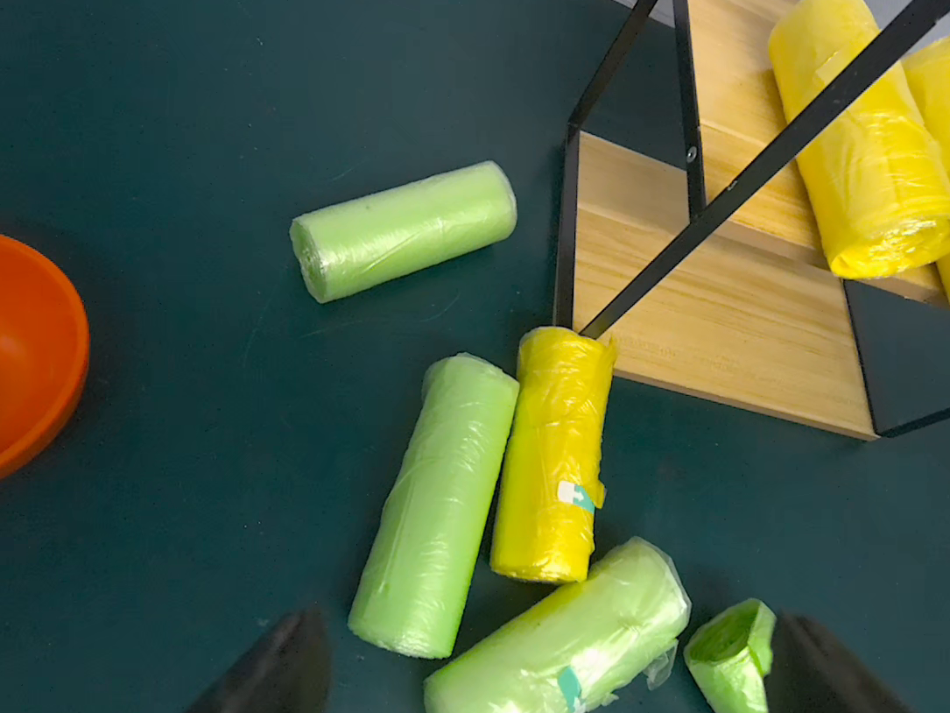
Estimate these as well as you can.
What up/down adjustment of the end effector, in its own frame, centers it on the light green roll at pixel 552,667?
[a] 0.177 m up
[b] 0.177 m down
[b]
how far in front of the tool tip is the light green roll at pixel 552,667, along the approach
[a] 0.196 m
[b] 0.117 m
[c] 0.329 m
[b]
